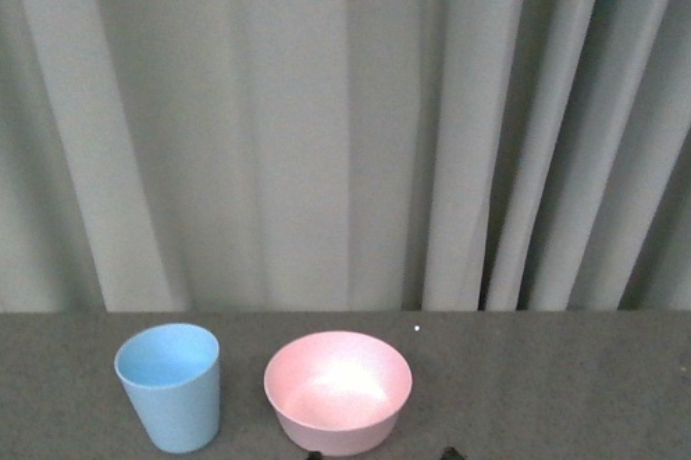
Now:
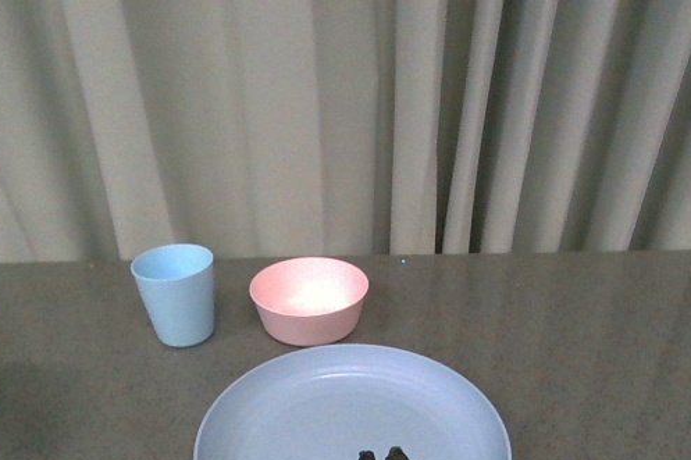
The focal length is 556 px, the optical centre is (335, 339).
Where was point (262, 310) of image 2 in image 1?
[280, 416]
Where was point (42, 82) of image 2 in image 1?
[5, 104]
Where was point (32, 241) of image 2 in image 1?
[1, 288]
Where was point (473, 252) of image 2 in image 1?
[522, 308]
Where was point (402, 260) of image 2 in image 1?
[440, 320]
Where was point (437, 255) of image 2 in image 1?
[480, 312]
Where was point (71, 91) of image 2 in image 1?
[42, 114]
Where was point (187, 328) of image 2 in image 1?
[186, 433]
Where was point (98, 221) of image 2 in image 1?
[79, 264]
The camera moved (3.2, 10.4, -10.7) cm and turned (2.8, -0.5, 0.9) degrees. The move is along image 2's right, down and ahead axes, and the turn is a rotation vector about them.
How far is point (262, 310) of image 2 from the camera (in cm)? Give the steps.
Match in image 1: (280, 416)
Lens distortion: small
Without the rotation = (280, 416) rotated by (-2.8, 0.5, -0.9) degrees = (286, 445)
Parallax in y = 445 - 310 = 135 px
Pixels from centre = 445 - 339 = 106 px
Depth = (focal length · move down - pixels from centre · move ahead) / parallax = (556 · 10.4 - 106 · (-10.7)) / 135 = (5782.4 - (-1134.2)) / 135 = 6916.6 / 135 = 51.2 cm
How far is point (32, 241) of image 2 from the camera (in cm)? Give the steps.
Match in image 1: (1, 288)
Lens distortion: small
Without the rotation = (1, 288) rotated by (-2.8, 0.5, -0.9) degrees = (8, 321)
Parallax in y = 321 - 241 = 80 px
Pixels from centre = 321 - 339 = -18 px
Depth = (focal length · move down - pixels from centre · move ahead) / parallax = (556 · 10.4 - (-18) · (-10.7)) / 80 = (5782.4 - 192.6) / 80 = 5589.8 / 80 = 69.9 cm
